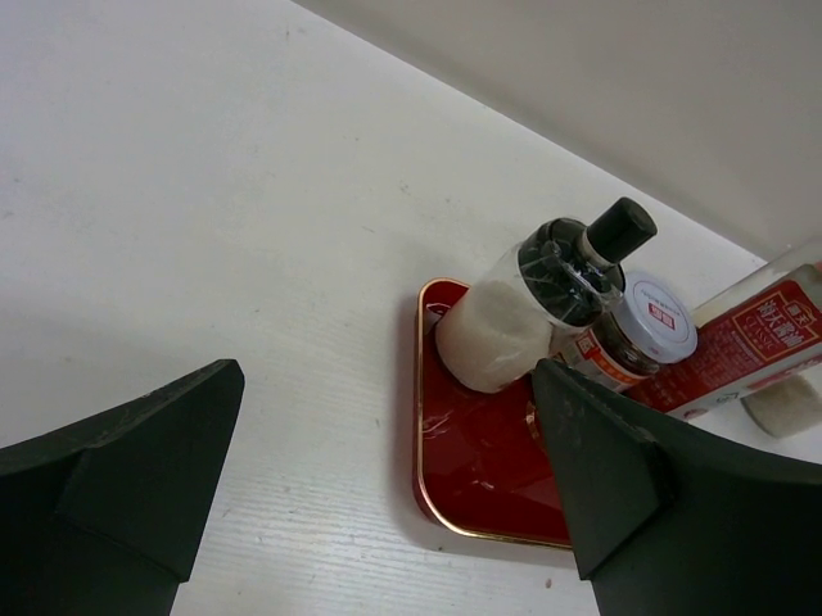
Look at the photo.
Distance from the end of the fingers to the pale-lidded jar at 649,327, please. approx. 201 millimeters
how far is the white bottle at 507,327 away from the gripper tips approx. 145 millimeters
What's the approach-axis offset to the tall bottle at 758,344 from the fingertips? approx. 89 millimeters
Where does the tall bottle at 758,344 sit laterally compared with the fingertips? 214 millimeters right
